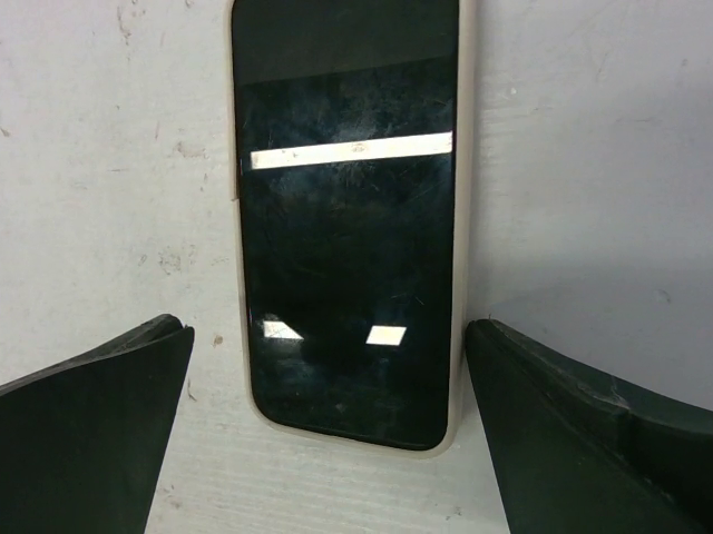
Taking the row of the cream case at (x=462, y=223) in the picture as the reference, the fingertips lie below it.
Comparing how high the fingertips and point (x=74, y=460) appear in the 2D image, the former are higher.
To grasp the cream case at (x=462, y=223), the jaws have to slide right.
